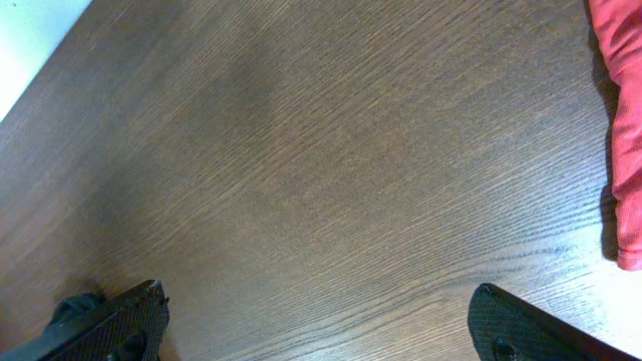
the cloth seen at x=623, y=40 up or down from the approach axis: up
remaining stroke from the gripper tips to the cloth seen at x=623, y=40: 5.7 inches
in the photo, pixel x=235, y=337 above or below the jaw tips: below
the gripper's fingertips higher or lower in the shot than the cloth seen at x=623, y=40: lower
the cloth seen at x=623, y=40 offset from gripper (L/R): 7.3 inches to the right
